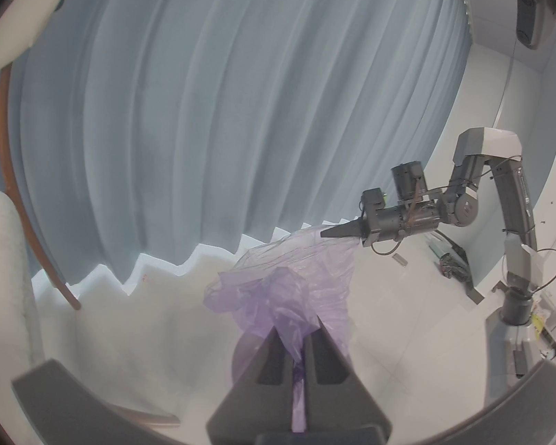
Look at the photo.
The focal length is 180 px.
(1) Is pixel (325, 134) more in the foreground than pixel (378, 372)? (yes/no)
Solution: no
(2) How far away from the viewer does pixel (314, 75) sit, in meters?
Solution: Approximately 0.468 m.
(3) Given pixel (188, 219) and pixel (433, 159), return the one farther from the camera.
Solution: Pixel (433, 159) is the more distant one.
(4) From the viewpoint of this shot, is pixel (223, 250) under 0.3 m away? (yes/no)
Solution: no
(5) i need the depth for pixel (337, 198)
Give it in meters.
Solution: Roughly 1.019 m.
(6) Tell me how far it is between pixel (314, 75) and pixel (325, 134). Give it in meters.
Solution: My estimate is 0.242 m.
